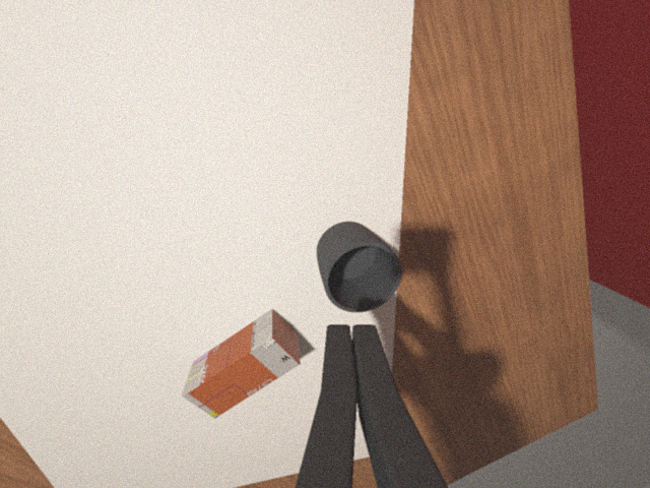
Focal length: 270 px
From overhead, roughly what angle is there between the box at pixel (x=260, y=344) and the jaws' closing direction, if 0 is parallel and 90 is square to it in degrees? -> 33°
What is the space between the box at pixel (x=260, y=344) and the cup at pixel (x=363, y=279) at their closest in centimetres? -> 5.1 cm
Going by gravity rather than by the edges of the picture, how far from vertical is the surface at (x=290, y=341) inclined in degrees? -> 0°
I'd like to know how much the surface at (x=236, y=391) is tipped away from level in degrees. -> 0°
